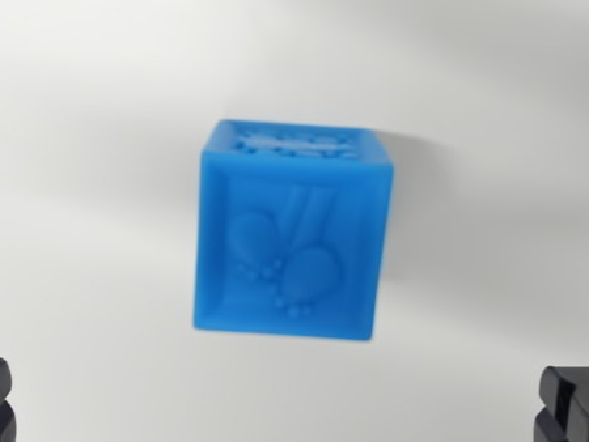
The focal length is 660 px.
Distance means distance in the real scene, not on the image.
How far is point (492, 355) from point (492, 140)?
0.268ft

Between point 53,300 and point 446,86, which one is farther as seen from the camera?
point 53,300

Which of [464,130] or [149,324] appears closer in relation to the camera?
[464,130]

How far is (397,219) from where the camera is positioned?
23.6cm

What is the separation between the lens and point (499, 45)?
0.718 ft

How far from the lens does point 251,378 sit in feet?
0.84

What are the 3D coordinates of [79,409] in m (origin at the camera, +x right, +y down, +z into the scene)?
(-0.083, 0.073, 0.259)

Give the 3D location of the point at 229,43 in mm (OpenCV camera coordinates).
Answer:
(-21, -59, 219)

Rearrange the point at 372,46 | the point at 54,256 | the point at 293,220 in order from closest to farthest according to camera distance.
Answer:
1. the point at 293,220
2. the point at 372,46
3. the point at 54,256

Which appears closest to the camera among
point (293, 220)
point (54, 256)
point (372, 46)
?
point (293, 220)

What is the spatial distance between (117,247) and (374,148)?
0.331 ft

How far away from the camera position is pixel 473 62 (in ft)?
0.72

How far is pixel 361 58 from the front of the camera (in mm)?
220

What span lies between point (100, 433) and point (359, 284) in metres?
0.14

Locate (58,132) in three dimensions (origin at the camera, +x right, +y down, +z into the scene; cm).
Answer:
(-8.1, -3.0, 22.7)

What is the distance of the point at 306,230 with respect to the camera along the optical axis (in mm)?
185

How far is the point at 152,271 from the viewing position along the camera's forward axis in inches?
9.52

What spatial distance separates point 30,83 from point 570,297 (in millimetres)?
204

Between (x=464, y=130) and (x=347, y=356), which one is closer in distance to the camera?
(x=464, y=130)

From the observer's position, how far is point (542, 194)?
0.23 m

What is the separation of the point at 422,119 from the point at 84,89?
115 millimetres

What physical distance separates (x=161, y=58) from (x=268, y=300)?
0.09 m

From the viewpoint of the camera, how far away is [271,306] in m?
0.19
